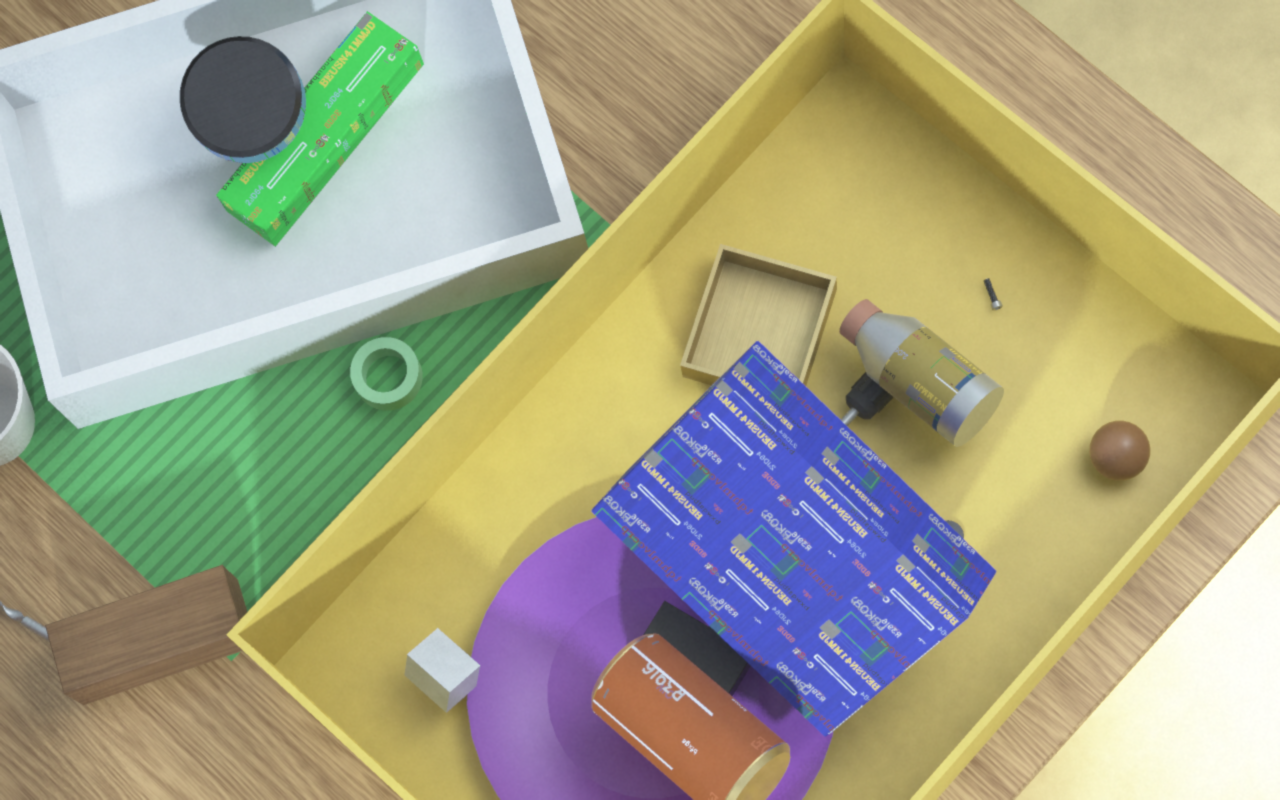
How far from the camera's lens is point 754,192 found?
1.942 m

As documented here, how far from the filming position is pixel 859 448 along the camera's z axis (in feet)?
5.696

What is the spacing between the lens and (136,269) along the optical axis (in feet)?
6.425

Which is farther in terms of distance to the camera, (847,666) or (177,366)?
(177,366)

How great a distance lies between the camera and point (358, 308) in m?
1.872

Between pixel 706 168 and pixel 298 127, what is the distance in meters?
0.289

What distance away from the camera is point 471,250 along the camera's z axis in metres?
1.867

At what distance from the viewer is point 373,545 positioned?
73.57 inches

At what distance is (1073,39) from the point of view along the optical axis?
2.654 meters

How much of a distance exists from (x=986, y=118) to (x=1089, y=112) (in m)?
0.125

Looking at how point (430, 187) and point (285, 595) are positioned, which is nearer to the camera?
point (285, 595)

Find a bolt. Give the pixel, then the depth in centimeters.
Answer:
(992,295), 190.3 centimeters

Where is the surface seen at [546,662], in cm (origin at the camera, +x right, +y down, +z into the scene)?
(-6.3, 17.7, 185.8)

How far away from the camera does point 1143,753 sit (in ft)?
8.095

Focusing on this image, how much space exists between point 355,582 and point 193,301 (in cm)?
23.8

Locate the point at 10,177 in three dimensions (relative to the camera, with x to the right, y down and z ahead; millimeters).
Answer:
(-437, -154, 1906)

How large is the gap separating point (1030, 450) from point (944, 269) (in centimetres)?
14.2

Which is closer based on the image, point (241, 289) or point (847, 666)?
point (847, 666)

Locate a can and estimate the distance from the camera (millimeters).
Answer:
[242,99], 1902 millimeters
